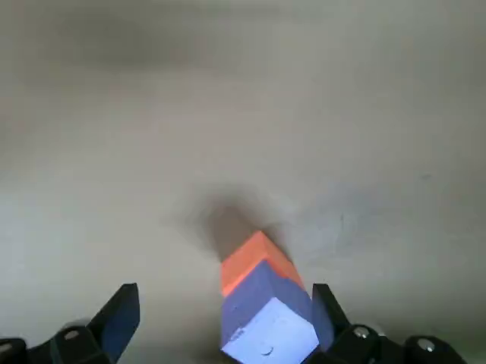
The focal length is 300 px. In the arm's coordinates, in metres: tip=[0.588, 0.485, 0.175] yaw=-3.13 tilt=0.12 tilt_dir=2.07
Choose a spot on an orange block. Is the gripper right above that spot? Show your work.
Orange block: at (259, 248)
Where the gripper would land: (228, 199)
Gap right in the picture ≈ 0.030 m
Gap up in the picture ≈ -0.038 m
Picture right, in the arm's axes = (cos(yaw), sin(yaw)) = (cos(-3.13), sin(-3.13)) = (-1.000, -0.012)
Picture up, in the arm's axes = (-sin(yaw), cos(yaw)) = (0.012, -1.000)
Move = gap right · picture right + gap up · picture up = 0.030 · (-1.000, -0.012) + (-0.038) · (0.012, -1.000) = (-0.030, 0.038) m
New position = tip + move = (0.588, 0.485) + (-0.030, 0.038) = (0.558, 0.523) m
Distance to move = √((-0.030)² + 0.038²) = 0.048 m
Lined up (within 0.02 m)? 0.048 ≥ 0.02, so no
